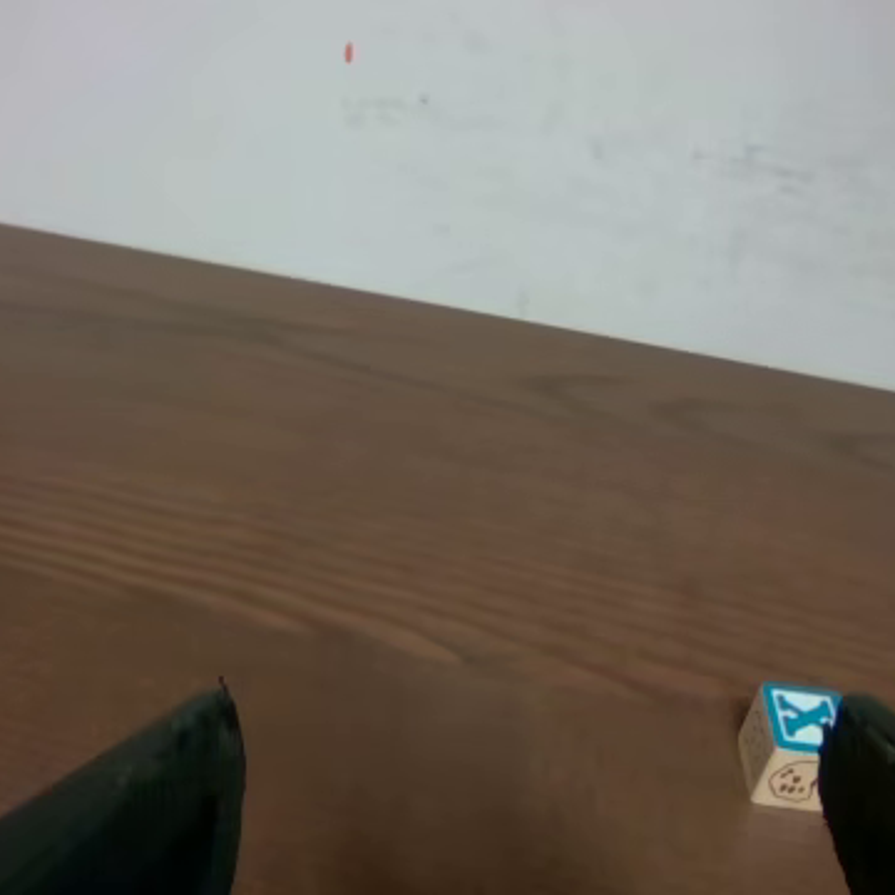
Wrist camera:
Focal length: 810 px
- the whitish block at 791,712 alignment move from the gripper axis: Right 0.091 m / down 0.136 m.
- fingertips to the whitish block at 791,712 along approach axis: 0.143 m.
